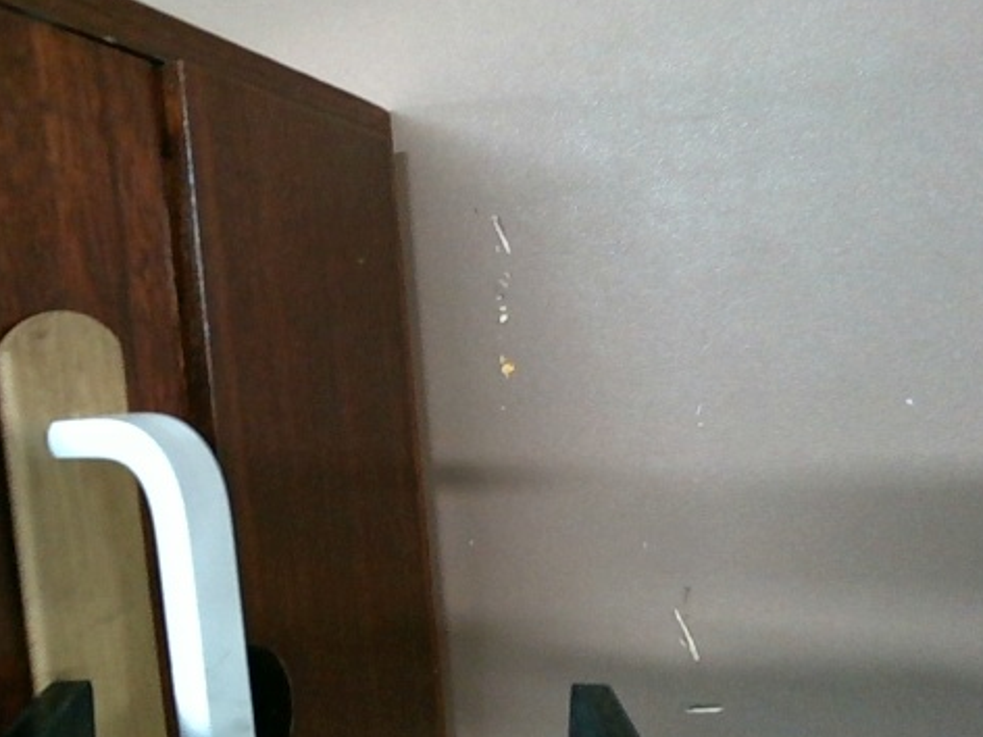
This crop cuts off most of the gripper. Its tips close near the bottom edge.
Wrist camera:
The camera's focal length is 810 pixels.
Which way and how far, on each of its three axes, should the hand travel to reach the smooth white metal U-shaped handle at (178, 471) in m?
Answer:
0.03 m to the left / 0.05 m up / 0.02 m back
